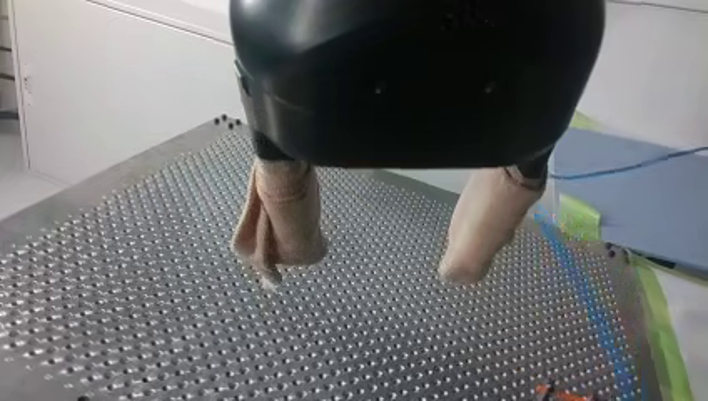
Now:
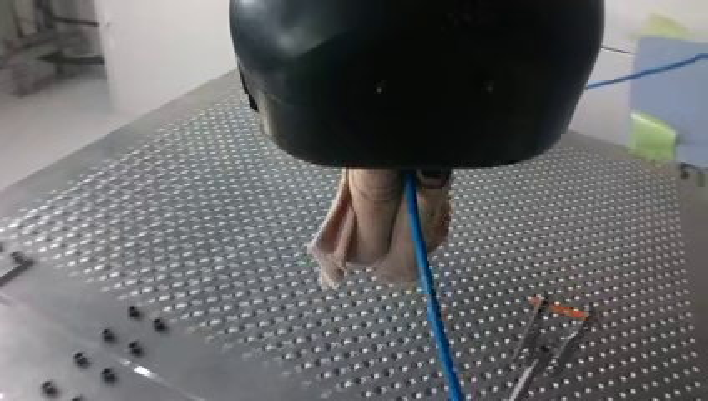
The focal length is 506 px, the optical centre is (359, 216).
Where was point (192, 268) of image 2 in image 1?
[146, 351]
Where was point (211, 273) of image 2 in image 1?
[167, 356]
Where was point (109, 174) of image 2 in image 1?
[47, 245]
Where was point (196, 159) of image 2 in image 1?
[144, 229]
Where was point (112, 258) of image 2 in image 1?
[54, 340]
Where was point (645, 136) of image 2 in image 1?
[572, 216]
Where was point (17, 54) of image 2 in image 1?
out of view
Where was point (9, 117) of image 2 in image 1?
out of view
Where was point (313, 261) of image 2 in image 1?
[279, 341]
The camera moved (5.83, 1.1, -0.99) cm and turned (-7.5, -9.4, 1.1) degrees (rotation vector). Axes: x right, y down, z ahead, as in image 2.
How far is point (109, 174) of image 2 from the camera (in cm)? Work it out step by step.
Same point in image 1: (47, 245)
Lens distortion: small
Without the rotation = (47, 245) rotated by (7.5, 9.4, -1.1) degrees = (152, 184)
Shift in x = 152 - 109 = 43 px
Pixels from centre = 152 - 359 = -207 px
Depth = (focal length * move right - pixels from centre * move ahead) / shift = (506 * 5.83 - (-207) * (-0.99)) / 43 = (2949.98 - 204.93) / 43 = 2745.05 / 43 = 63.8 cm
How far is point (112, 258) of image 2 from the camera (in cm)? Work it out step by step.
Same point in image 1: (54, 340)
Lens distortion: small
Without the rotation = (54, 340) rotated by (7.5, 9.4, -1.1) degrees = (165, 269)
Shift in x = 165 - 112 = 53 px
Pixels from centre = 165 - 359 = -194 px
Depth = (focal length * move right - pixels from centre * move ahead) / shift = (506 * 5.83 - (-194) * (-0.99)) / 53 = (2949.98 - 192.06) / 53 = 2757.92 / 53 = 52.0 cm
